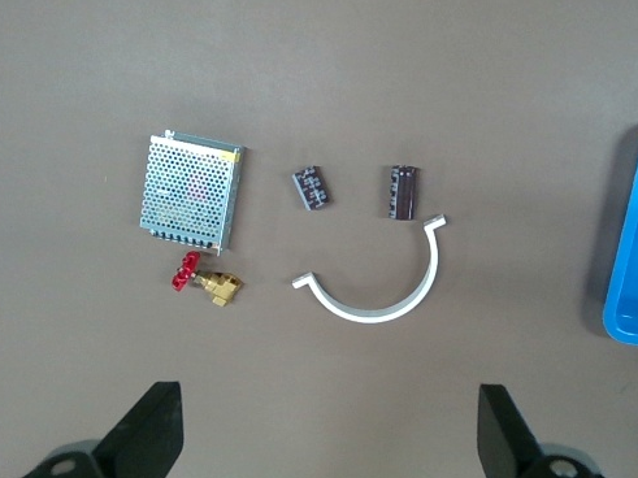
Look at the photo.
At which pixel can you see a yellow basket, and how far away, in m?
No yellow basket in this image
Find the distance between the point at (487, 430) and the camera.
0.139m
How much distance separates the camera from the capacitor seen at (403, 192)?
0.576m
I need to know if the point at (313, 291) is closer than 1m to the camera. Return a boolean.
True
